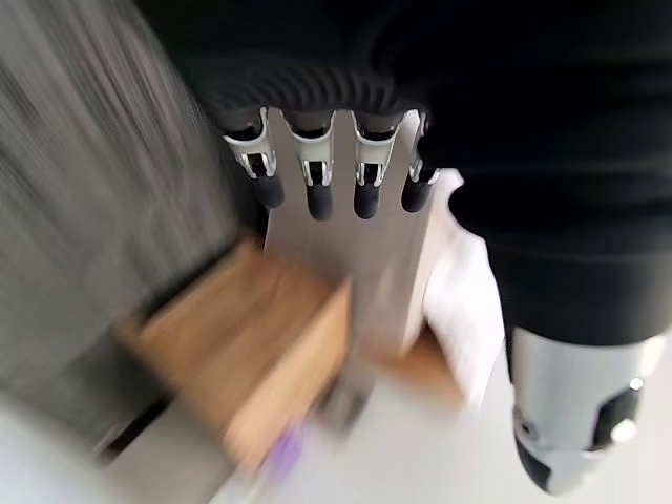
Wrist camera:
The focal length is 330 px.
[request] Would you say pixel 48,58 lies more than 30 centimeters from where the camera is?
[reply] Yes
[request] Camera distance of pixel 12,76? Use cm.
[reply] It's about 47.4 centimeters away.
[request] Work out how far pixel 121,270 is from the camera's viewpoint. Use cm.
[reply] Depth: 76.0 centimeters.
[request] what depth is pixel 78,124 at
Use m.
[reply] Maybe 0.570 meters.
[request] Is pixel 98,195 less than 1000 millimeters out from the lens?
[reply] Yes
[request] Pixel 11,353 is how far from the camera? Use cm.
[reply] It's roughly 64.4 centimeters from the lens.
